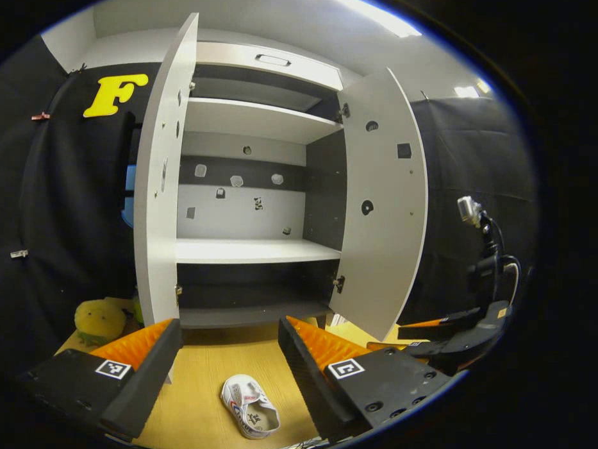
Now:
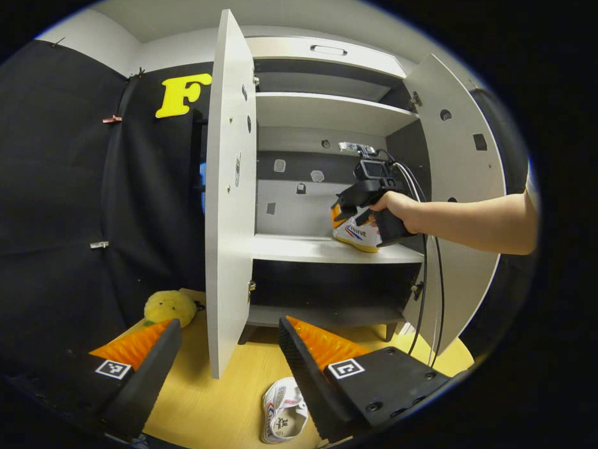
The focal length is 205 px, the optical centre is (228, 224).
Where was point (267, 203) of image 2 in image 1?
[187, 208]
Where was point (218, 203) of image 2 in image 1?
[146, 208]
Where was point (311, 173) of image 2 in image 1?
[231, 178]
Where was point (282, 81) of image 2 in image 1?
[215, 87]
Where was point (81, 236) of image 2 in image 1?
[1, 244]
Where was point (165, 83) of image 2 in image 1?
[101, 81]
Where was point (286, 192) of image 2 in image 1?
[205, 197]
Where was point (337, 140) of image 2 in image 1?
[258, 147]
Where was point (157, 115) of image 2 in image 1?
[85, 114]
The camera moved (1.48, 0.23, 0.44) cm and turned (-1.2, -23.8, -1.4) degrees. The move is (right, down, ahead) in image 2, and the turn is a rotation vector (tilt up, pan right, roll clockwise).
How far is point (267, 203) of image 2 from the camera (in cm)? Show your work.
In image 1: (187, 208)
Lens distortion: small
Without the rotation = (187, 208) rotated by (1.2, 23.8, 1.4) degrees = (274, 204)
Disparity in x = 274 - 267 = 7 px, too small to triangulate
Depth by eye ≈ 70.8 cm
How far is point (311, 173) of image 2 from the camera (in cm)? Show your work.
In image 1: (231, 178)
Lens distortion: too large to triangulate
Depth by eye ≈ 65.3 cm
